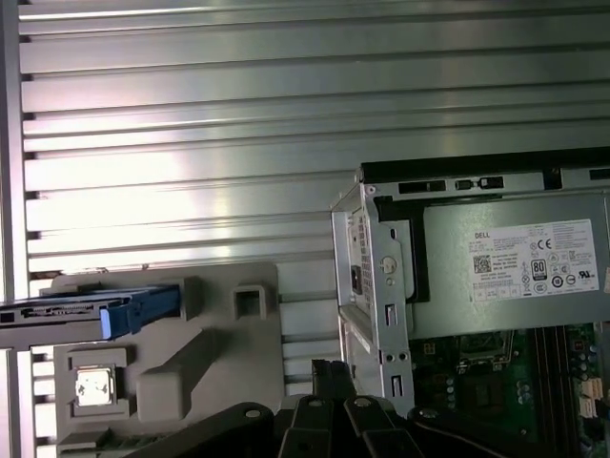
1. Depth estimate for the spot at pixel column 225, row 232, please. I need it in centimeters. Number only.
37.6
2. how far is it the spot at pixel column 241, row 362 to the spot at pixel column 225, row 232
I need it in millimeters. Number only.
128
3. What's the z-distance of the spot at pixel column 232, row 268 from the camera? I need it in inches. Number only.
14.6
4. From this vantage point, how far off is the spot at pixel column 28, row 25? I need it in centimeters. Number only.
37.8
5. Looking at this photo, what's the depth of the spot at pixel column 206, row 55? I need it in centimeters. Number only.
38.3
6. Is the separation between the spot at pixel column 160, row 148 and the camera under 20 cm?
no
